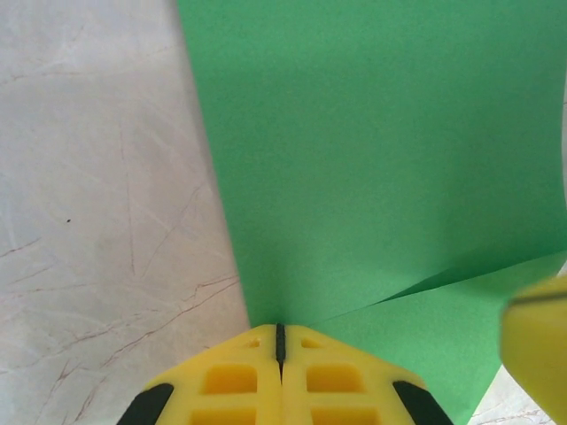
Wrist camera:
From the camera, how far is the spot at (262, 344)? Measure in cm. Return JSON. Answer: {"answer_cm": 7.9}
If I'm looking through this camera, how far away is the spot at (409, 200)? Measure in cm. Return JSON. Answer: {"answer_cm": 9.3}
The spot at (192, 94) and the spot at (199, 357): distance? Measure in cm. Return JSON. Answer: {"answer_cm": 5.7}
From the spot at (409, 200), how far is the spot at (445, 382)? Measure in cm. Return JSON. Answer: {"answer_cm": 6.1}
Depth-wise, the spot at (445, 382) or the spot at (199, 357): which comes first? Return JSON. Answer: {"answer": "spot at (199, 357)"}
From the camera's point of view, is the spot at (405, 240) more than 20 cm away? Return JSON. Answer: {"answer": false}
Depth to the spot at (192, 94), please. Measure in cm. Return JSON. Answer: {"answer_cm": 7.7}
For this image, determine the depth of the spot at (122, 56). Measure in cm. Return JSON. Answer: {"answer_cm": 7.3}
